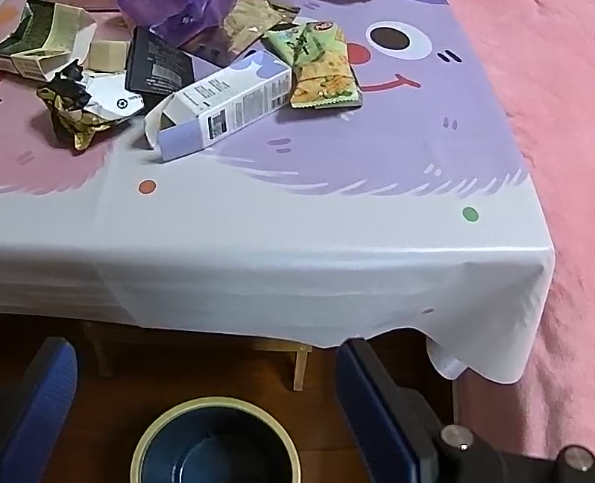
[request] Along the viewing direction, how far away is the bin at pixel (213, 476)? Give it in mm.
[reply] approx. 779mm
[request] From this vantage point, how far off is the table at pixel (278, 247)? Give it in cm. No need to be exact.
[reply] approx. 30cm
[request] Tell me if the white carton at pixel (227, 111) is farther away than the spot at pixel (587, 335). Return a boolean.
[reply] false
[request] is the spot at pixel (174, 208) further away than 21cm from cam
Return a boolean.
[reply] true
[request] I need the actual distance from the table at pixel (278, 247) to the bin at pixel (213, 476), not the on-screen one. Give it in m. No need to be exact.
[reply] approx. 0.67m
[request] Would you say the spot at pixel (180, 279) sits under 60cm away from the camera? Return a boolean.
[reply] true
